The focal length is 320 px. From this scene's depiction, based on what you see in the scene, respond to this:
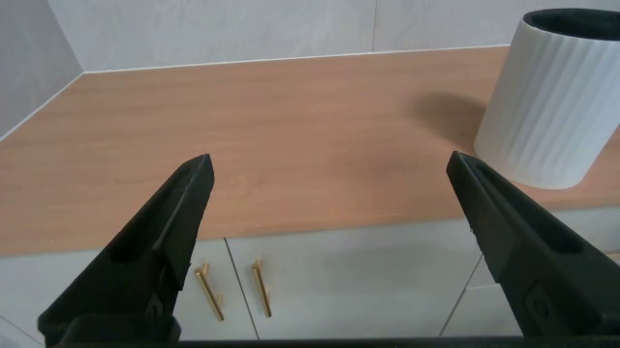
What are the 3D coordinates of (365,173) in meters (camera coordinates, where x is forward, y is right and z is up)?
(0.474, 0.086, 0.006)

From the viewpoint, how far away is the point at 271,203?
429 mm

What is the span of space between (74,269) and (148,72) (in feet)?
1.84

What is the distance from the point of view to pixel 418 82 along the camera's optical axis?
0.73 meters

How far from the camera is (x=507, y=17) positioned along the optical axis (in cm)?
84.6

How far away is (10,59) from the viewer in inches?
24.36

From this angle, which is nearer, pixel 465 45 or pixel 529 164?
pixel 529 164

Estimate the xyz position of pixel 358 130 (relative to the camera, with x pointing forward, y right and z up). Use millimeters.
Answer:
(569, 91, 85)

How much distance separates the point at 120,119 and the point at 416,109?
59.1 centimetres

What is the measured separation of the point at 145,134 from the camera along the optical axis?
571 mm

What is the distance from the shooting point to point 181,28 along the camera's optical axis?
2.581 feet

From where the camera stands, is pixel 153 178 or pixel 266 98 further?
pixel 266 98

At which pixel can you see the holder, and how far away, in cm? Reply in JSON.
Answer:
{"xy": [549, 98], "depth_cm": 37.3}

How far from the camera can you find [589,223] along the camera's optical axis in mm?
492

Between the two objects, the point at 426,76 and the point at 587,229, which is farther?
the point at 426,76

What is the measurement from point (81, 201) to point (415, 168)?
49.0 cm

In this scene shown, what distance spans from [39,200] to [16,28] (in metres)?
0.45

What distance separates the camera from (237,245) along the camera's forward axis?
42.4cm
